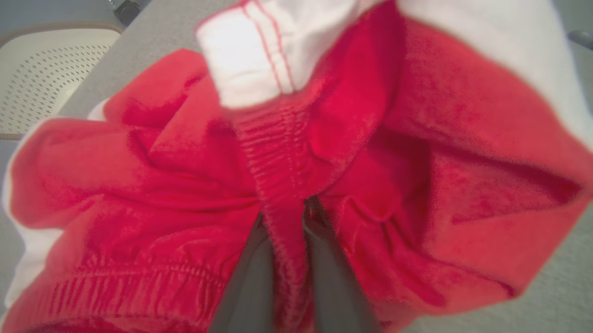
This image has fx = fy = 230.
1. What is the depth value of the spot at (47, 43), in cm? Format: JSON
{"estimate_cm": 47.9}
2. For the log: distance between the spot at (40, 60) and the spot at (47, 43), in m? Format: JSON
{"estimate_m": 0.042}
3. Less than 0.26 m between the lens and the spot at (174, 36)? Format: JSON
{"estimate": true}
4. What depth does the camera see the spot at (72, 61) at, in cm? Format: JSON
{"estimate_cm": 52.1}
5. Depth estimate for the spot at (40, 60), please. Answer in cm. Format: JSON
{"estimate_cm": 48.6}
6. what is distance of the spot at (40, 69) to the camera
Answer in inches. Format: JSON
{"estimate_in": 19.3}
